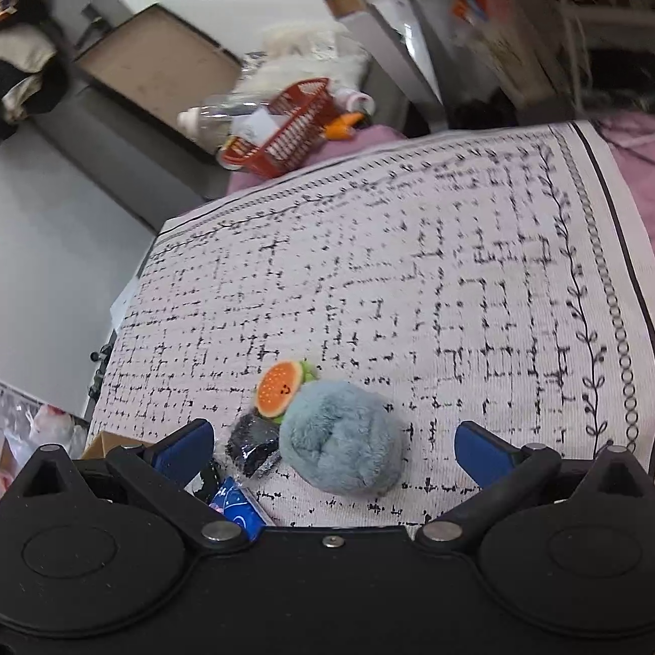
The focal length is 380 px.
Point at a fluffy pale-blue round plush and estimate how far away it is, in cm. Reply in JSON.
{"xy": [340, 437], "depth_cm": 23.5}
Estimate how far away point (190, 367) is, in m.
0.449
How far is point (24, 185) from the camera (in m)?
0.986
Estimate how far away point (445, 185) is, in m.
0.363
